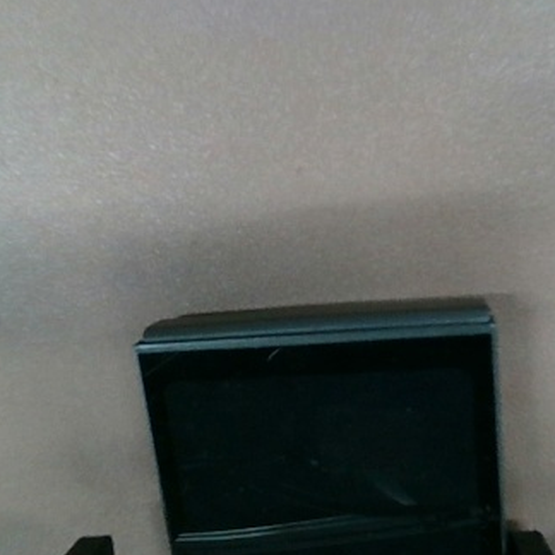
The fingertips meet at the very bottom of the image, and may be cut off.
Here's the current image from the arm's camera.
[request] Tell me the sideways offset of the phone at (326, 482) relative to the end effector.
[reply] Right 0.5 cm.
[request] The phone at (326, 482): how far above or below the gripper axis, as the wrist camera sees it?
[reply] Up 2.8 cm.
